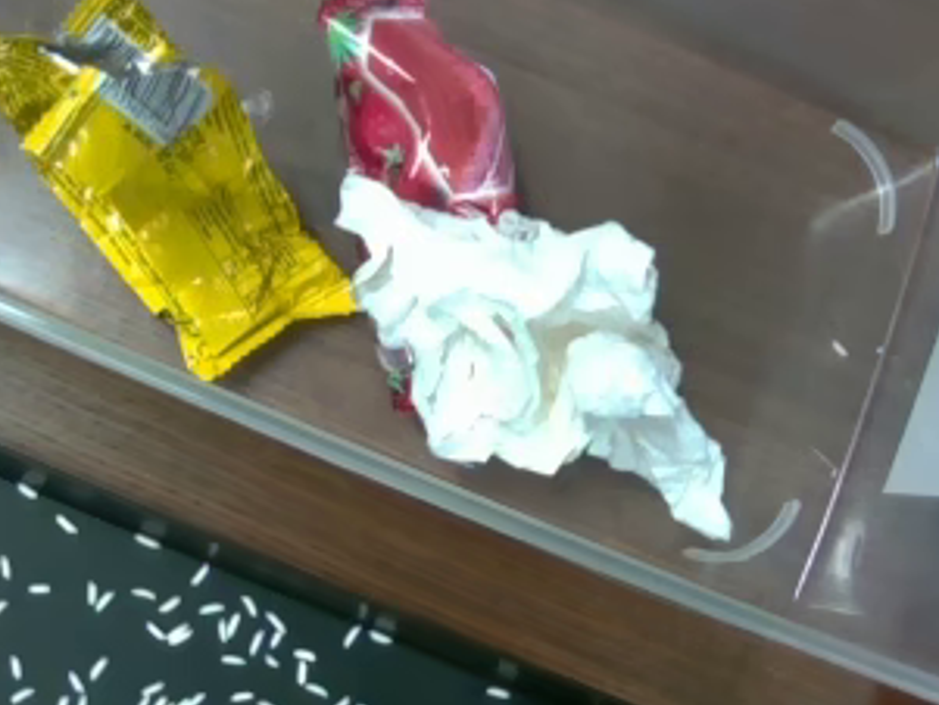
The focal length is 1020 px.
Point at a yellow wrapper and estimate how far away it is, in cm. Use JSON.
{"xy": [138, 135], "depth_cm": 23.2}
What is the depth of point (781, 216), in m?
0.314
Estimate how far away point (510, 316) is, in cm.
24.4
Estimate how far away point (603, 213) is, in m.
0.307
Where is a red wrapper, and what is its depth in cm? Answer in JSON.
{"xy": [416, 92], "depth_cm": 26.0}
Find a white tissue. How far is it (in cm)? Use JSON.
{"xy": [513, 301], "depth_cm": 24.3}
